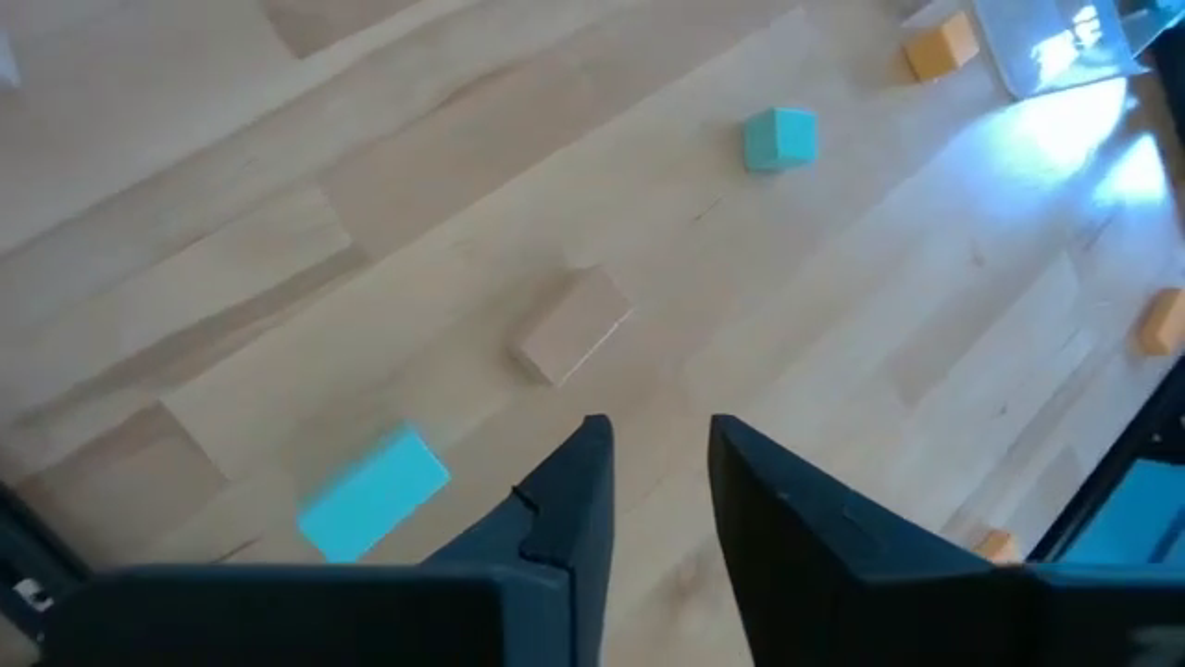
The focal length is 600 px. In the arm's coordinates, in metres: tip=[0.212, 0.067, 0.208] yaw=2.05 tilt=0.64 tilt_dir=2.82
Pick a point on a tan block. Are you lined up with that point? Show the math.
Tan block: pixel (571, 323)
Going straight down, the gripper lands at: (417, 409)
Error right in the image ≈ 0.078 m
Error up in the image ≈ 0.045 m
Image right, in the arm's axes = (cos(yaw), sin(yaw)) = (cos(2.05), sin(2.05)) = (-0.461, 0.887)
Image up, in the arm's axes = (-sin(yaw), cos(yaw)) = (-0.887, -0.461)
Move = error right × image right + error up × image up = 0.078 × (-0.461, 0.887) + 0.045 × (-0.887, -0.461) = (-0.076, 0.048) m
New position = tip + move = (0.212, 0.067) + (-0.076, 0.048) = (0.136, 0.115) m
Length of the move = √((-0.076)² + 0.048²) = 0.090 m
Lined up (within 0.02 m)? 0.090 ≥ 0.02, so no
